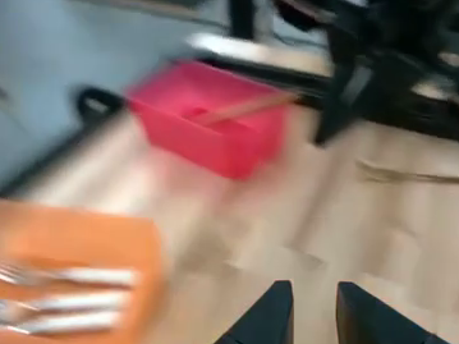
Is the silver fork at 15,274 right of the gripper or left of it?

left

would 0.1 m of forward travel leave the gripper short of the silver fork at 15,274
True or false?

True.

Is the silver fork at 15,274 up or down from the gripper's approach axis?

Down.

